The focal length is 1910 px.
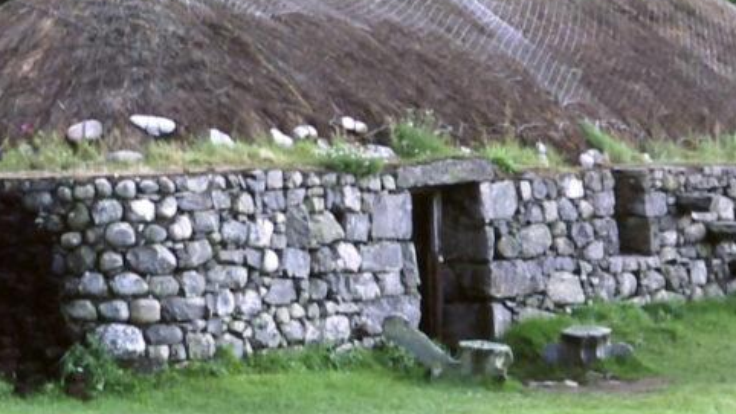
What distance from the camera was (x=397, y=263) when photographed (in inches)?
582

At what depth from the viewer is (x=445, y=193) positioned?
51.5 ft

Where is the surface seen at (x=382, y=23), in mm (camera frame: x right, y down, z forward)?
(136, -1716, 17885)

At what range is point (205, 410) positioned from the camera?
1238 centimetres

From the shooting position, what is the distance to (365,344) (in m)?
14.4

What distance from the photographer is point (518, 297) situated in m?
15.7

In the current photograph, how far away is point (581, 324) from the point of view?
51.2 feet

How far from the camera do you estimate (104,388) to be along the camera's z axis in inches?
499

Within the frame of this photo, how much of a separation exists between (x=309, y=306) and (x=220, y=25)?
3.03 m

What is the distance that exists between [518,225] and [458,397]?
2.92 m

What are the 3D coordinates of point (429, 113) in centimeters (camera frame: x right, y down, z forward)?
(52, -78, 1603)

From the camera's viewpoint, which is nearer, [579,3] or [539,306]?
[539,306]

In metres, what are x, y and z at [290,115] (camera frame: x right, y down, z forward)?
(-0.61, -0.73, 15.12)

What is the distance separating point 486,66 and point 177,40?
3.62 m

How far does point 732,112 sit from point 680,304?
3279 mm

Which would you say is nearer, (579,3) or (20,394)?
(20,394)

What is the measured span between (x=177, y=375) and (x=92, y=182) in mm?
1440

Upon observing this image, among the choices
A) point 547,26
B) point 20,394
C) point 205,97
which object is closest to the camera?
point 20,394

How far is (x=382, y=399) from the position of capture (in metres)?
13.0

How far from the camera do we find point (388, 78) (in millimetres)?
16481

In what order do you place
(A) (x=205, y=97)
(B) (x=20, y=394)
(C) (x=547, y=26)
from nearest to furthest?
(B) (x=20, y=394), (A) (x=205, y=97), (C) (x=547, y=26)

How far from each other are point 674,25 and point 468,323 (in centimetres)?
683

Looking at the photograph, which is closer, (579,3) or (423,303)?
(423,303)
